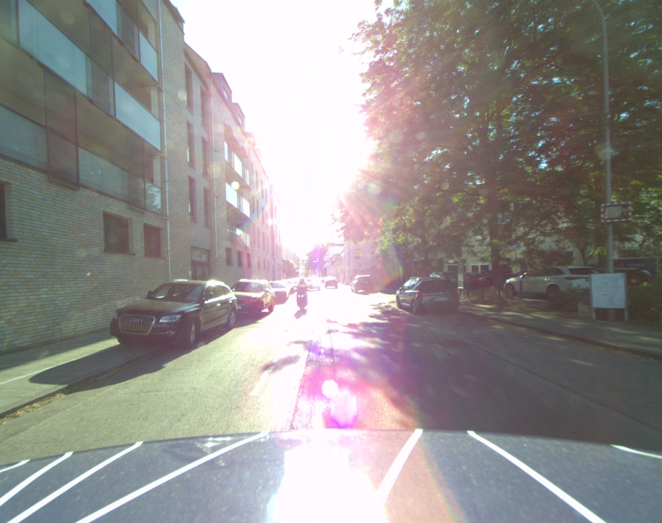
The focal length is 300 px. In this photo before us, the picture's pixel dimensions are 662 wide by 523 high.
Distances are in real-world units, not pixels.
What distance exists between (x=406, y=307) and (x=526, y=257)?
5.78 meters

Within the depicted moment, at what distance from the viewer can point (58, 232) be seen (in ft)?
24.4

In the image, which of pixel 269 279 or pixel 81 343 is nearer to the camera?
pixel 81 343

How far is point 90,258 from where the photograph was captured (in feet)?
27.7

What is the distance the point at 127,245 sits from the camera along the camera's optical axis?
10290 millimetres

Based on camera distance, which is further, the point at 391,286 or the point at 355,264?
the point at 355,264

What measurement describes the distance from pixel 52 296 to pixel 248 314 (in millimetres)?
6457

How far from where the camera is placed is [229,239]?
21019 millimetres

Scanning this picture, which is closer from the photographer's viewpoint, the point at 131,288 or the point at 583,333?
the point at 583,333

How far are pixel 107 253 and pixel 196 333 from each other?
4.69 meters

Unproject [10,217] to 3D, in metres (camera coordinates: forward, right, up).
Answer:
(6.34, -7.08, 0.95)

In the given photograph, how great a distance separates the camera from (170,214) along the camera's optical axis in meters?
13.0

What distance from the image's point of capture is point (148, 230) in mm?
11693

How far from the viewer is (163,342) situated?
648 centimetres

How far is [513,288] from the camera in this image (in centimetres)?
1646

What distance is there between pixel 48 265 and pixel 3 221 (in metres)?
1.29

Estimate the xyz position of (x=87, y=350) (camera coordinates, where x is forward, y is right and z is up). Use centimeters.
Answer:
(705, -610, -223)

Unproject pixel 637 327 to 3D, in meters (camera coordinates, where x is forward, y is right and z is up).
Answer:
(7.06, 6.99, -1.54)

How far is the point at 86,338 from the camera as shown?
803cm

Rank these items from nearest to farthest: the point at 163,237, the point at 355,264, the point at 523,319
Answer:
the point at 523,319
the point at 163,237
the point at 355,264

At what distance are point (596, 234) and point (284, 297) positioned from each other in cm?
1662

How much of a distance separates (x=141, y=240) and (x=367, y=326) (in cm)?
883

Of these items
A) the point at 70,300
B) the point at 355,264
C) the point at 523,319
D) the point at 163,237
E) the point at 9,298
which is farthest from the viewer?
the point at 355,264
